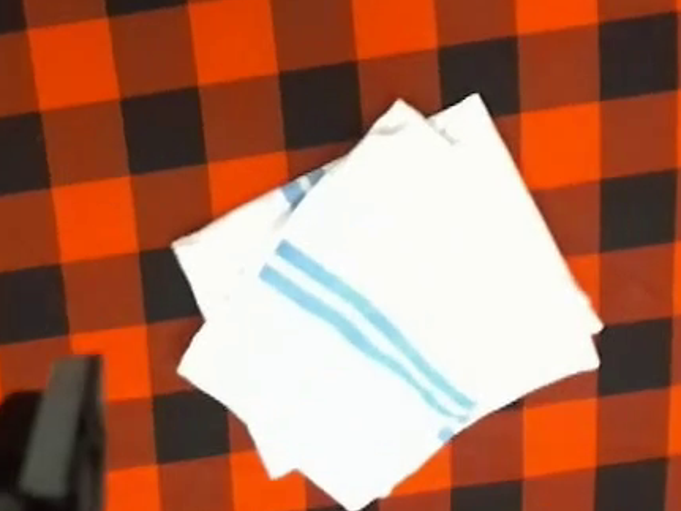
Operator: From this vantage point, how far off is the surface at 293,125 in centimeters?
Robot: 59.3 centimetres
Operator: Does the gap between the lens and the surface at 49,280 exceed 90 centimetres?
Robot: No
Operator: Guess how far the surface at 514,507 is from the lens. Report lengths in centimeters.
Robot: 66.6 centimetres
Operator: distance camera the surface at 617,442
Report lengths in centimeters.
Robot: 66.4 centimetres
